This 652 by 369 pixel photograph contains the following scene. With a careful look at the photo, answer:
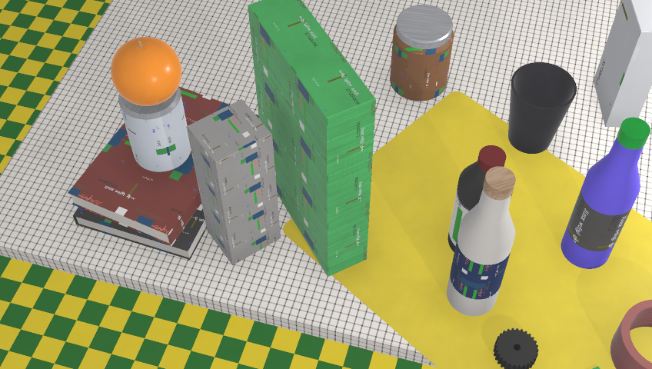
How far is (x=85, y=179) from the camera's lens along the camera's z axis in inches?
44.17

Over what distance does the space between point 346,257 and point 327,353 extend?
0.89 m

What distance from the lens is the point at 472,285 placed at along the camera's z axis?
1000mm

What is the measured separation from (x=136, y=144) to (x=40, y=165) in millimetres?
185

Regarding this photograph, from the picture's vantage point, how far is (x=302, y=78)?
0.88 m

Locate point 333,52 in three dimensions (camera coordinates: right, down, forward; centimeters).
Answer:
(0.7, -13.4, 90.5)

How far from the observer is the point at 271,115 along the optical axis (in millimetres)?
1035

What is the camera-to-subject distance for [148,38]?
1.02m

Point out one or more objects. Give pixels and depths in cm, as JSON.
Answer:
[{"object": "cup", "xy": [540, 91], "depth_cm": 119.2}]

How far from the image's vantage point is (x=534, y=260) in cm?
110.0

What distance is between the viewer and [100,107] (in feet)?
4.12

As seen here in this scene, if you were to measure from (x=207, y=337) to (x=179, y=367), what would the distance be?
0.09 m

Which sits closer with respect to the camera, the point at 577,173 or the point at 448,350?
the point at 448,350

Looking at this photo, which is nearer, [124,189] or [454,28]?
[124,189]

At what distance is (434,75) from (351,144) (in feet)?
1.16

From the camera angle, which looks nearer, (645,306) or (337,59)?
(337,59)

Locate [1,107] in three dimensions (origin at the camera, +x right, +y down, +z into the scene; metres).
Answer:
(-0.858, -0.205, 2.350)

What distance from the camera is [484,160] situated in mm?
979
